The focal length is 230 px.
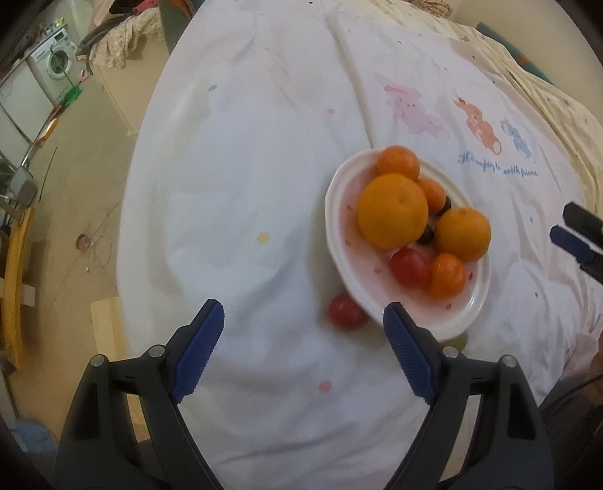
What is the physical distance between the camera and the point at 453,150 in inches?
10.47

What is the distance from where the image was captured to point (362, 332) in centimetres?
17.0

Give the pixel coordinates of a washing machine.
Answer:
(57,62)

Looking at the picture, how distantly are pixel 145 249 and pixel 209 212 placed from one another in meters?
0.080

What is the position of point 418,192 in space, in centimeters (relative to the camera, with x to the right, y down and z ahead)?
(9.5, -4.1, 17.2)

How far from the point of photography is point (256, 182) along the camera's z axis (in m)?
0.190

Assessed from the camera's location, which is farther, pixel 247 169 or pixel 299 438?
pixel 247 169

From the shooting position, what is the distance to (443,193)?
0.665ft

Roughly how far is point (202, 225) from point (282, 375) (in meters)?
0.126

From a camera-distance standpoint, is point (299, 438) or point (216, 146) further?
point (216, 146)

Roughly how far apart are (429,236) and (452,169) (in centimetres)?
12.8

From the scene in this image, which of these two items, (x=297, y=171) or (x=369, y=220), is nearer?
(x=369, y=220)

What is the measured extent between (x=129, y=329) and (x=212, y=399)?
10.7cm

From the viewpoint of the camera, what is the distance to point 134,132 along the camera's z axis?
647mm

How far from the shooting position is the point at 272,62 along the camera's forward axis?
26.7 cm

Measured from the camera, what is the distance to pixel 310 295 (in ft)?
0.563

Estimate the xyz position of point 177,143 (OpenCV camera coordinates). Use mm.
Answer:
(-124, -97, 190)

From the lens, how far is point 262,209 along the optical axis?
18.3cm
